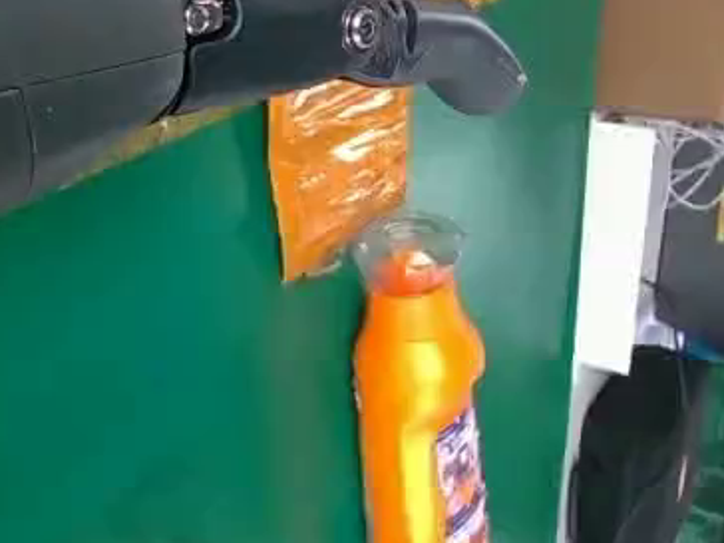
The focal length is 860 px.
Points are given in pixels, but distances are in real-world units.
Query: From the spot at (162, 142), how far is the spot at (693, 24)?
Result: 522 millimeters
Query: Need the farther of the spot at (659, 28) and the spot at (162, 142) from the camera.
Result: That's the spot at (659, 28).
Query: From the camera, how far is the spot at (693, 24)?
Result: It's about 717 millimeters away.
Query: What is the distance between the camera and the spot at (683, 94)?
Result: Somewhere near 743 millimeters.
